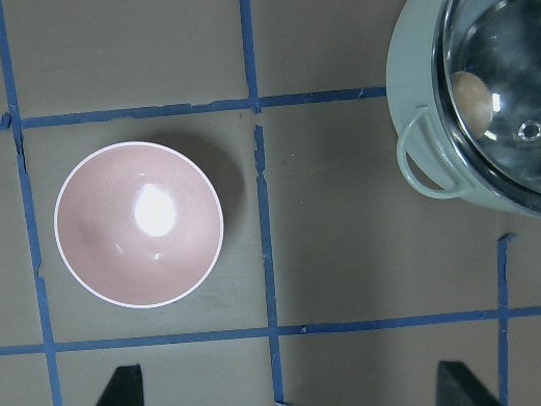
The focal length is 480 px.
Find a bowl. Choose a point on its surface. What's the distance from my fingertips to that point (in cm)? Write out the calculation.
Where the fingertips would meet: at (286, 377), depth ≈ 16.0 cm
Bowl: at (138, 215), depth ≈ 48.5 cm
Forward = object depth - fingertip depth = 48.5 - 16.0 = 32.5 cm
Right of the fingertips ≈ -12.3 cm
Down from the fingertips ≈ -4.6 cm
Total distance = √(forward² + right² + down²) = √(32.5² + (-12.3)² + (-4.6)²) = 35.1 cm
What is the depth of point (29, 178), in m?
0.49
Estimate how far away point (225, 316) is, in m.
0.51
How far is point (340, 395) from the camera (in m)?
0.52
